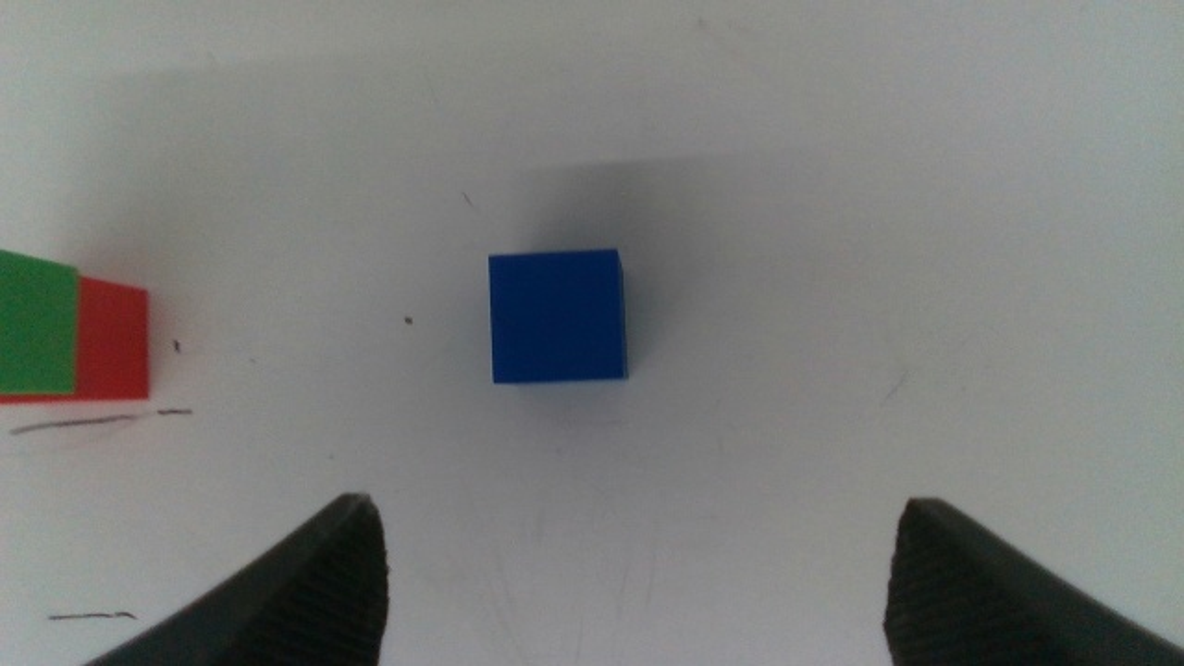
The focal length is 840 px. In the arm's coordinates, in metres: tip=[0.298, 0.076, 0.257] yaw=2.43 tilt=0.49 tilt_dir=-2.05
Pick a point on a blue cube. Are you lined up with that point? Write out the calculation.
Blue cube: pixel (557, 289)
Where the gripper would land: (676, 472)
Offset right in the image: about -0.042 m
Offset up in the image: about 0.070 m
Image right, in the arm's axes = (cos(yaw), sin(yaw)) = (cos(2.43), sin(2.43)) = (-0.757, 0.653)
Image up, in the arm's axes = (-sin(yaw), cos(yaw)) = (-0.653, -0.757)
Move = offset right * image right + offset up * image up = -0.042 * (-0.757, 0.653) + 0.070 * (-0.653, -0.757) = (-0.014, -0.080) m
New position = tip + move = (0.298, 0.076) + (-0.014, -0.080) = (0.284, -0.004) m
Distance to move = sqrt((-0.014)^2 + (-0.080)^2) = 0.081 m
Lined up (within 0.02 m)? 0.081 >= 0.02, so no
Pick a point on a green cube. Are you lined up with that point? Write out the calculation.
Green cube: pixel (39, 283)
Where the gripper would land: (676, 472)
Offset right in the image: about -0.225 m
Offset up in the image: about 0.069 m
Image right, in the arm's axes = (cos(yaw), sin(yaw)) = (cos(2.43), sin(2.43)) = (-0.757, 0.653)
Image up, in the arm's axes = (-sin(yaw), cos(yaw)) = (-0.653, -0.757)
Move = offset right * image right + offset up * image up = -0.225 * (-0.757, 0.653) + 0.069 * (-0.653, -0.757) = (0.125, -0.199) m
New position = tip + move = (0.298, 0.076) + (0.125, -0.199) = (0.423, -0.123) m
Distance to move = sqrt(0.125^2 + (-0.199)^2) = 0.235 m
Lined up (within 0.02 m)? 0.235 >= 0.02, so no
